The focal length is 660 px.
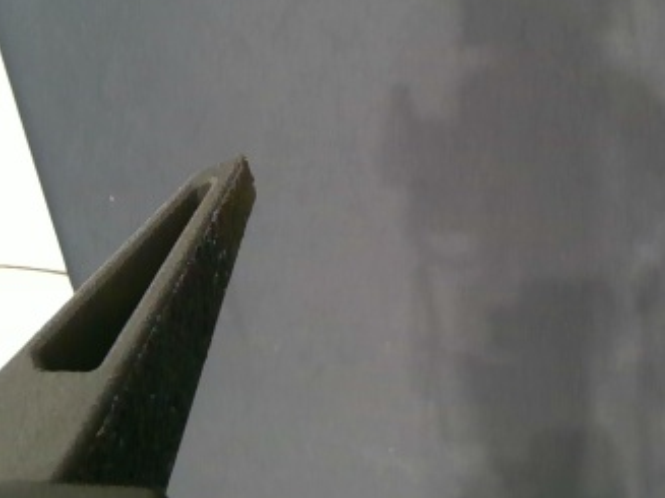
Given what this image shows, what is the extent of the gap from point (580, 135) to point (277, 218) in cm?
14.9

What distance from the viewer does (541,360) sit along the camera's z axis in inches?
12.58

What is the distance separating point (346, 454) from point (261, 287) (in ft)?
0.351

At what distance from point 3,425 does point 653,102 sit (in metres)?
0.259

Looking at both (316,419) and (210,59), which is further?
(316,419)

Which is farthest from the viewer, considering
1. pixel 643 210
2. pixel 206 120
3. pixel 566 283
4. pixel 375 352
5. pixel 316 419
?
pixel 316 419

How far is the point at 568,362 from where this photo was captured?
316mm

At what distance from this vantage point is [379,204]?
0.312m

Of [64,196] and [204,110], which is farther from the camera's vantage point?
[64,196]

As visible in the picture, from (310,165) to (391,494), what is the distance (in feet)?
0.633

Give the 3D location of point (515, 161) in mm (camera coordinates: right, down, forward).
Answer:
(82, -39, 285)

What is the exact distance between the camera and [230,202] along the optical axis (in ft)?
0.395

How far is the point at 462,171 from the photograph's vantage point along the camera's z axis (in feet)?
0.965

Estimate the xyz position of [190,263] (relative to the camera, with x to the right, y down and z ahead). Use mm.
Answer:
(-20, 2, 103)

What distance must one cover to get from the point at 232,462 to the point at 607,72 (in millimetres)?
295

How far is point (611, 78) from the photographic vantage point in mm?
258

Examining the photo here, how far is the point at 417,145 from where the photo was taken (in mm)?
295

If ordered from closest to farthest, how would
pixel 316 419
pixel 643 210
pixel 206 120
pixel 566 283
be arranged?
pixel 643 210
pixel 566 283
pixel 206 120
pixel 316 419

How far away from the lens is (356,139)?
0.994 feet

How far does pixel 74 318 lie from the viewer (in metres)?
0.092

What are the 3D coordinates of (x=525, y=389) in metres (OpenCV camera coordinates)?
(0.098, 0.072, 0.328)

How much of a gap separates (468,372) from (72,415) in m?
0.277
